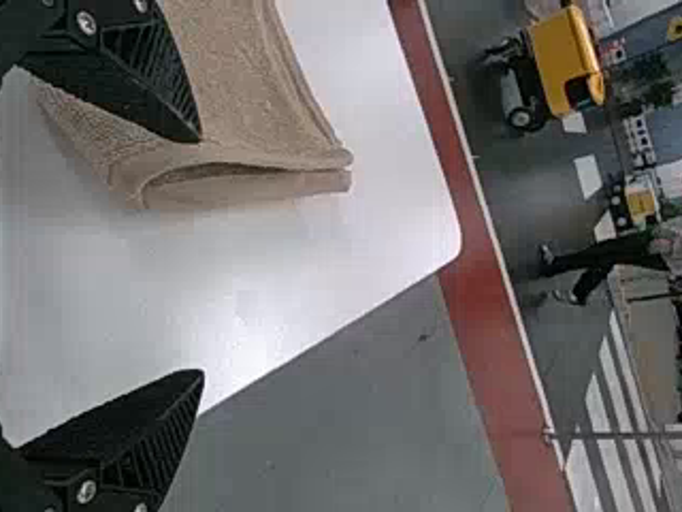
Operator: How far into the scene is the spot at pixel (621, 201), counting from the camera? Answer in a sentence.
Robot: In this image, the depth of the spot at pixel (621, 201) is roughly 758 cm.
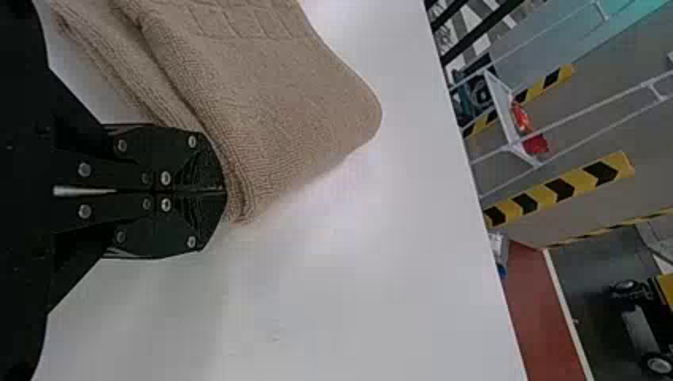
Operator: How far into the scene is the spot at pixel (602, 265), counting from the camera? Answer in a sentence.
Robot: In this image, the depth of the spot at pixel (602, 265) is roughly 337 cm.
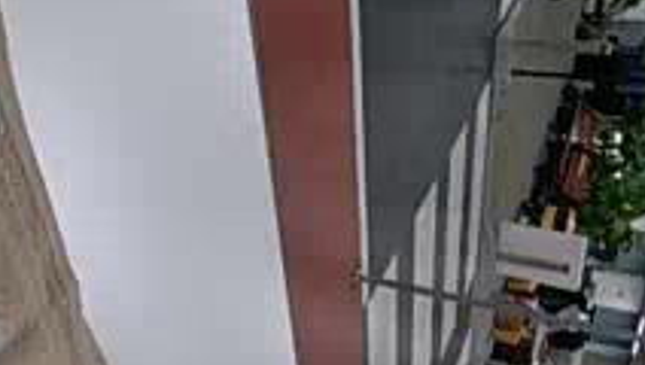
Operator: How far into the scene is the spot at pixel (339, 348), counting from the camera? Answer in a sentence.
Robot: In this image, the depth of the spot at pixel (339, 348) is roughly 357 cm.
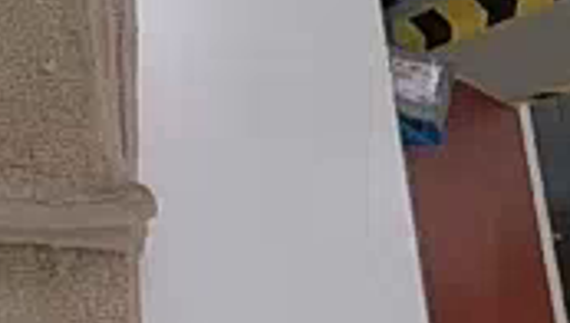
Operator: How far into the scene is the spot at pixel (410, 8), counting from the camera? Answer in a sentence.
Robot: In this image, the depth of the spot at pixel (410, 8) is roughly 222 cm.
